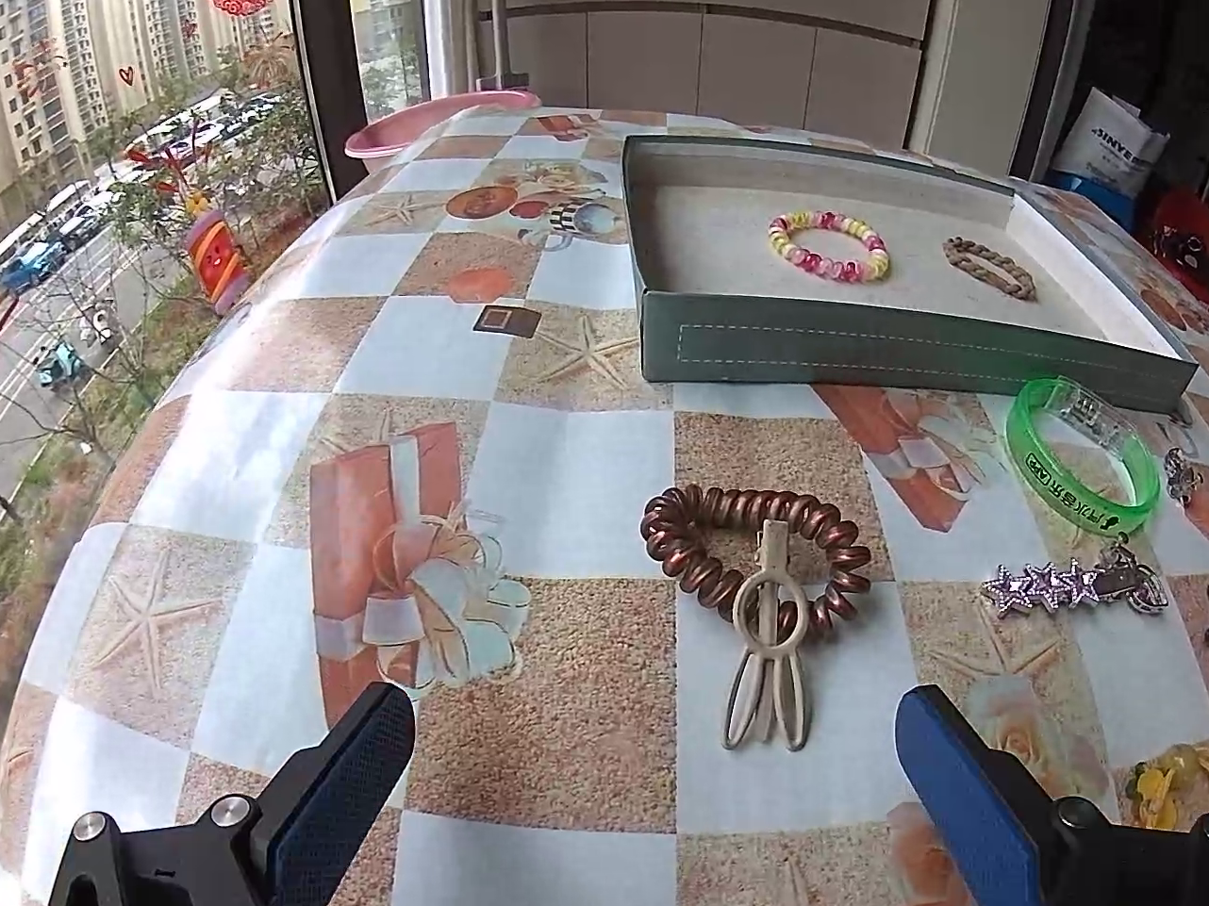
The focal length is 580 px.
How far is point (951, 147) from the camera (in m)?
1.134
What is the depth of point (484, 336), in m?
0.213
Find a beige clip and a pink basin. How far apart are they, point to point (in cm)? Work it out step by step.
Beige clip: pixel (786, 707), depth ≈ 13.2 cm
Pink basin: pixel (398, 128), depth ≈ 95.2 cm
Offset across the image ≈ 105.8 cm
Depth offset = 95.2 - 13.2 = 82.0 cm
Straight-line distance = sqrt(offset across the image^2 + depth offset^2) = sqrt(105.8^2 + 82.0^2) = 133.9 cm
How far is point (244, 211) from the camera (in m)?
0.706
